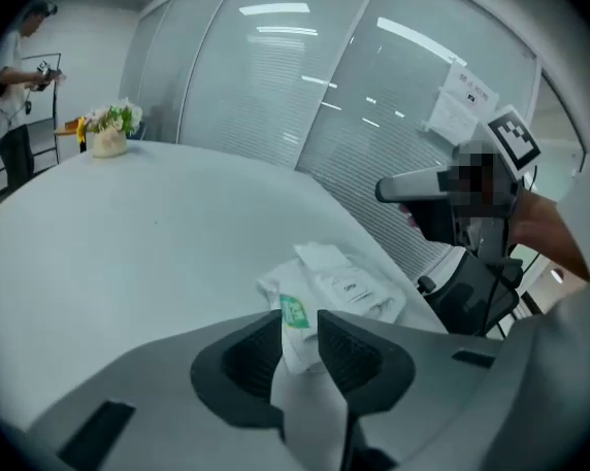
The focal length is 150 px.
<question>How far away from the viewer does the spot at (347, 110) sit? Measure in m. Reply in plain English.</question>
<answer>The spot at (347, 110) is at a depth of 0.642 m.</answer>
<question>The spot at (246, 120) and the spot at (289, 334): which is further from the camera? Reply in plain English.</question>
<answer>Out of the spot at (246, 120) and the spot at (289, 334), the one further from the camera is the spot at (246, 120).</answer>
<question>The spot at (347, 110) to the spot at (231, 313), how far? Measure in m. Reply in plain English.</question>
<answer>The spot at (347, 110) and the spot at (231, 313) sit about 0.936 m from each other.</answer>
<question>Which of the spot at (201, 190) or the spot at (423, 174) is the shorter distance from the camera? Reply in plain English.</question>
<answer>Out of the spot at (201, 190) and the spot at (423, 174), closest to the camera is the spot at (423, 174).</answer>
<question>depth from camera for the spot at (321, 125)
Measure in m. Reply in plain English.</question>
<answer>From where the picture was taken, the spot at (321, 125) is about 0.719 m away.</answer>
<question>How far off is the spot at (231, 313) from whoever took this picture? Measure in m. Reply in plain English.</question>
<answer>The depth of the spot at (231, 313) is 0.147 m.</answer>
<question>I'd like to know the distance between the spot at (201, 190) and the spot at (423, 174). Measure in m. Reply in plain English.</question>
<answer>A string stretched from the spot at (201, 190) to the spot at (423, 174) would measure 0.396 m.</answer>
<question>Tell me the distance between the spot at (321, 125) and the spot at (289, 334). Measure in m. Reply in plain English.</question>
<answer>The straight-line distance between the spot at (321, 125) and the spot at (289, 334) is 0.913 m.</answer>
